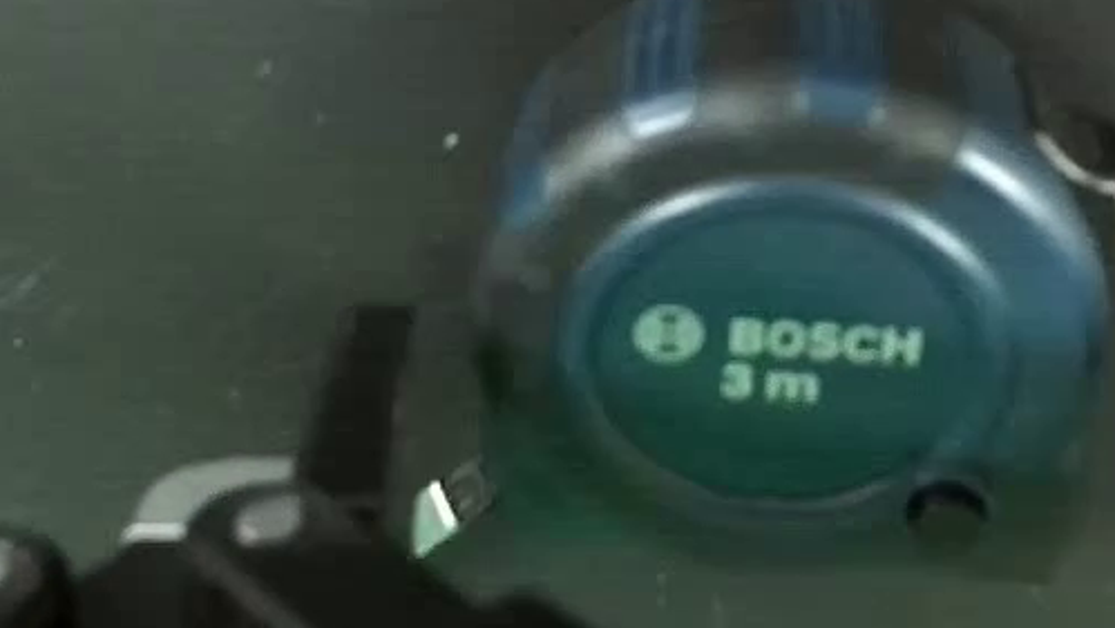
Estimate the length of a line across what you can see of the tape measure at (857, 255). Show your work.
Real span ≈ 5.6 cm
Endpoints: (499, 211), (1106, 287)
Span in pixels = sqrt((1106 - 499)^2 + (287 - 211)^2) = 612 px
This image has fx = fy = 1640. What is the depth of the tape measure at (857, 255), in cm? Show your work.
Distance = focal length * real span / span in pixels = 1640 * 5.6 / 612 = 15.0 cm
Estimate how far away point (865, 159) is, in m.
0.143
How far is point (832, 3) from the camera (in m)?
0.159
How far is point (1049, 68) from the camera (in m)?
0.174
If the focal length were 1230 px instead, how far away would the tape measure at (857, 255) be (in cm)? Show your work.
Distance = focal length * real span / span in pixels = 1230 * 5.6 / 612 = 11.3 cm
